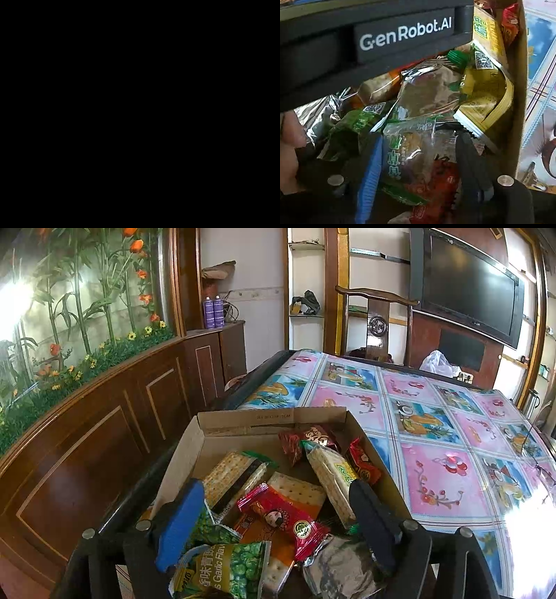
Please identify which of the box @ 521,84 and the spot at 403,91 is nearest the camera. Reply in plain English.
Of the box @ 521,84 and the spot at 403,91, the lower depth value goes to the box @ 521,84.
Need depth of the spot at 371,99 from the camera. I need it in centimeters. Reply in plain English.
Relative to the camera, the spot at 371,99 sits at a depth of 17.3 centimeters.
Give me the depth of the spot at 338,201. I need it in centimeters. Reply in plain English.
The spot at 338,201 is at a depth of 7.0 centimeters.
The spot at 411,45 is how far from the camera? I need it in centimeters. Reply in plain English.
The depth of the spot at 411,45 is 6.6 centimeters.
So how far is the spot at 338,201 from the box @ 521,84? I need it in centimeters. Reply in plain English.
Measured in 3D, the distance from the spot at 338,201 to the box @ 521,84 is 13.0 centimeters.
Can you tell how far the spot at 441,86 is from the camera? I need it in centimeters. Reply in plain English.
The camera sees the spot at 441,86 at a depth of 15.8 centimeters.
